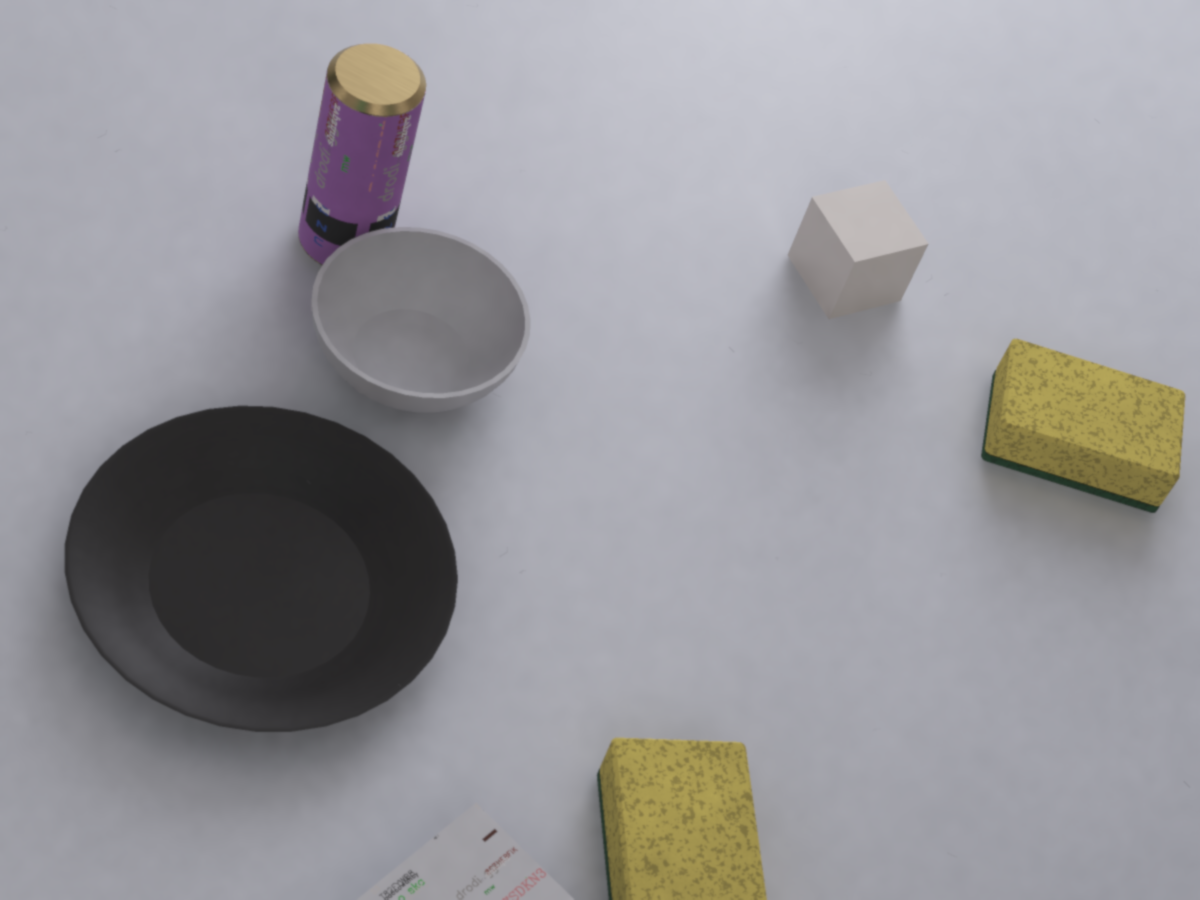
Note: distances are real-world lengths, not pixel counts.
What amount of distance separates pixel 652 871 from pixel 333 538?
249mm

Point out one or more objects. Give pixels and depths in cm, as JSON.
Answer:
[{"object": "sponge", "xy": [1084, 426], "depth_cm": 137.1}, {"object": "can", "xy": [360, 146], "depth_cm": 128.2}]

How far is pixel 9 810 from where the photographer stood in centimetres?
112.6

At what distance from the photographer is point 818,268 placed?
142.3 cm

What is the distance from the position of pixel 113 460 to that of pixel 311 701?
0.541ft

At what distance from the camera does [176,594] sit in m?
1.211

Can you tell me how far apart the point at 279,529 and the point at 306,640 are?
0.223 feet

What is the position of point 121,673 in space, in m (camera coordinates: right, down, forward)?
(-0.228, 0.107, 1.155)

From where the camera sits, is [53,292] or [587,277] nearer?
[53,292]

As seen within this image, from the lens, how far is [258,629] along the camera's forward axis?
1.209m

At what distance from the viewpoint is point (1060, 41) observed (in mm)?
1626

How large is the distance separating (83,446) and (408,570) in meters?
0.182

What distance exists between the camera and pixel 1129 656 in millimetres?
1325

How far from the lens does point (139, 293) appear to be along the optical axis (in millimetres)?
1325

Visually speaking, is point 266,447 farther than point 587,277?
No

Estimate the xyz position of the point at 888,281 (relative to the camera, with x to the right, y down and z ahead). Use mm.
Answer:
(169, -99, 1423)

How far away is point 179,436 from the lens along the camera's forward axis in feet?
4.098
